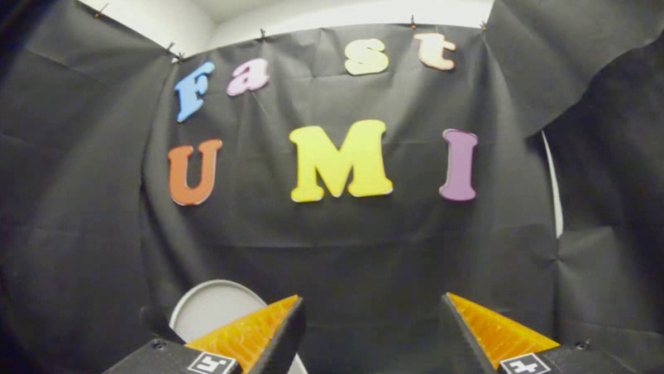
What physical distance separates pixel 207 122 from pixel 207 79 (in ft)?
1.04

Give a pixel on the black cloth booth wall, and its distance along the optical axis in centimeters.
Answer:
[355, 257], 97.3 centimeters

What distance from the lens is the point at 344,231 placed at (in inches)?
38.94

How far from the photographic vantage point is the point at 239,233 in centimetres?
105.7

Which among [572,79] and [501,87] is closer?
[572,79]

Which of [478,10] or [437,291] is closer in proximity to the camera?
[437,291]

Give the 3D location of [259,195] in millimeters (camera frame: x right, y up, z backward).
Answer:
(-298, -38, -1059)

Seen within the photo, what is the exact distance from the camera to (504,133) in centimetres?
86.7

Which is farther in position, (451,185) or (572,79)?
(451,185)

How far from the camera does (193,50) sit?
157.9 cm

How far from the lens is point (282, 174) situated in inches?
41.34

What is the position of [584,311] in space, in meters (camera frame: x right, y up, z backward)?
(0.790, -0.472, -0.460)

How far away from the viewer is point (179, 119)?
1166 millimetres

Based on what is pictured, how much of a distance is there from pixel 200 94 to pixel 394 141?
101.4 cm

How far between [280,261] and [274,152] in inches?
19.53

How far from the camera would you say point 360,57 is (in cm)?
105.8

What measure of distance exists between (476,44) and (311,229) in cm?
124.2

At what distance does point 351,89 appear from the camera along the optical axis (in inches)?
41.32
